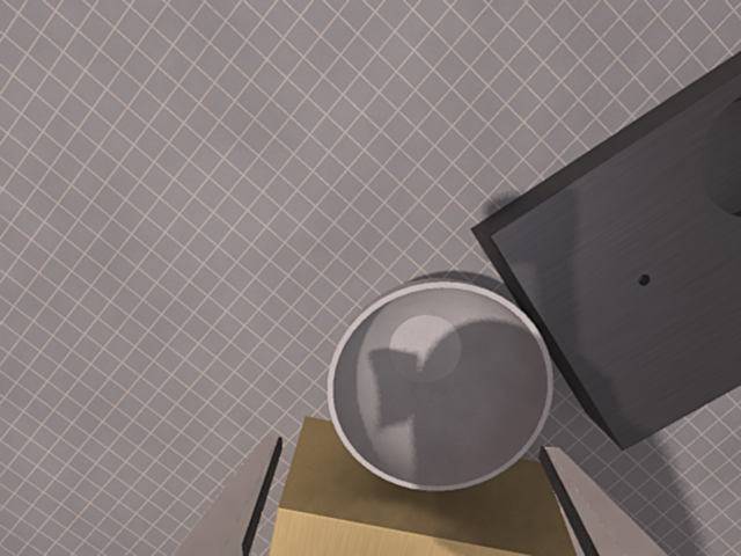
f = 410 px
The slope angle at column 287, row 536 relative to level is 0 deg.
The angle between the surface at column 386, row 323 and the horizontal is 44 deg.
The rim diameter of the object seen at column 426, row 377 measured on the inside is 9.0 cm.
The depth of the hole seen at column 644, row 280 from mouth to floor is 0.6 cm.
